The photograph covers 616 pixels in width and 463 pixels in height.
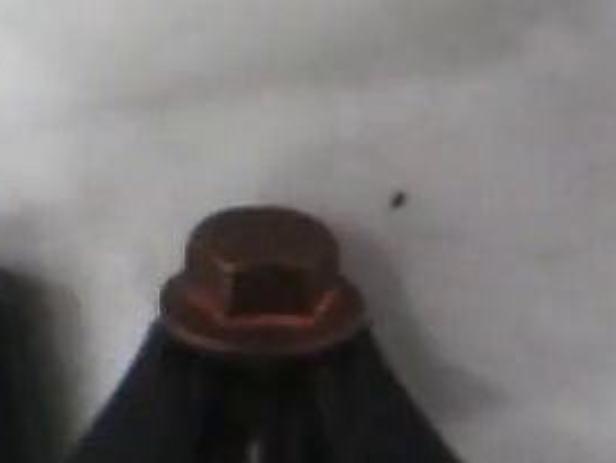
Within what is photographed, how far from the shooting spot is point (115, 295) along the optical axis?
129mm

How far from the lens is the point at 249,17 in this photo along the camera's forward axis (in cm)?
11.6

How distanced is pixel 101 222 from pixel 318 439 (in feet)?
0.13

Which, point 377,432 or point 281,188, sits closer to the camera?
point 377,432

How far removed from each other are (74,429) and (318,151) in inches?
1.83

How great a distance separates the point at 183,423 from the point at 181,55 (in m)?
0.04

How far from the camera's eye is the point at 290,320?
108 millimetres

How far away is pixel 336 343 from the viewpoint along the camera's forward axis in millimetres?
108

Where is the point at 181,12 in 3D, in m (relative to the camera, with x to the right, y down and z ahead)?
(-0.014, -0.023, 0.117)

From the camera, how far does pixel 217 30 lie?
11.7 cm

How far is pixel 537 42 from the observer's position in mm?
110

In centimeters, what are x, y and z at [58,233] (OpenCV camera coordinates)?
(-2.9, 0.0, 12.9)

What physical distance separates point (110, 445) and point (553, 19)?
0.188 ft

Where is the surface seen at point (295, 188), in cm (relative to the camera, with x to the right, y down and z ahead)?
(-0.1, -0.5, 12.0)

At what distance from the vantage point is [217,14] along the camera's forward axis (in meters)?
0.12

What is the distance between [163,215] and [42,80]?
0.067ft

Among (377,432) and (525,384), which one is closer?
(377,432)

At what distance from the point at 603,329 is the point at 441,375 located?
18 millimetres

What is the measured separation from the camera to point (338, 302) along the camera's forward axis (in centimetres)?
11.2

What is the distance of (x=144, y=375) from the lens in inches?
4.04
